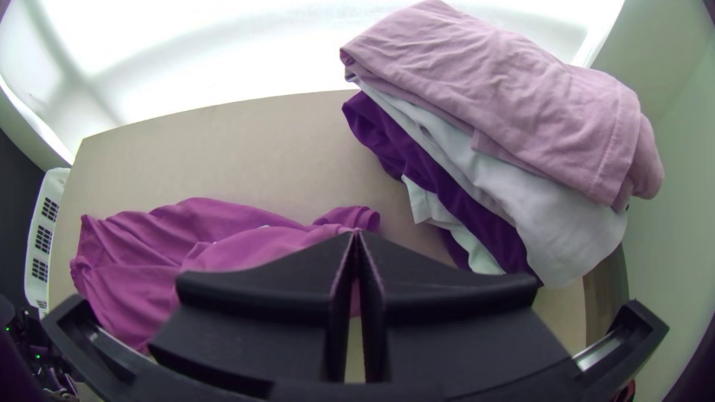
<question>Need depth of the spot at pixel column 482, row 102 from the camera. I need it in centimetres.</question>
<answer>Estimated at 17.7 centimeters.</answer>
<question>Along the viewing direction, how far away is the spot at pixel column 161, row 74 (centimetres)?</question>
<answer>Looks like 42.9 centimeters.</answer>
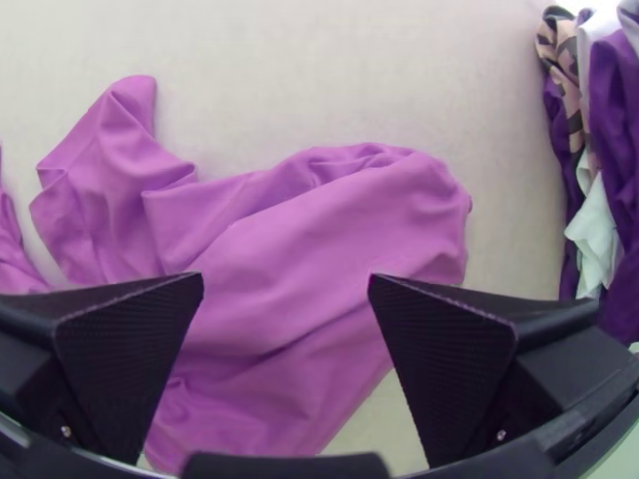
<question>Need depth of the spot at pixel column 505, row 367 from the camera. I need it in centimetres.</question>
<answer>Estimated at 4.9 centimeters.</answer>
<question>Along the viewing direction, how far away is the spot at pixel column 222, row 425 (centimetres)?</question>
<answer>Looks like 17.3 centimeters.</answer>
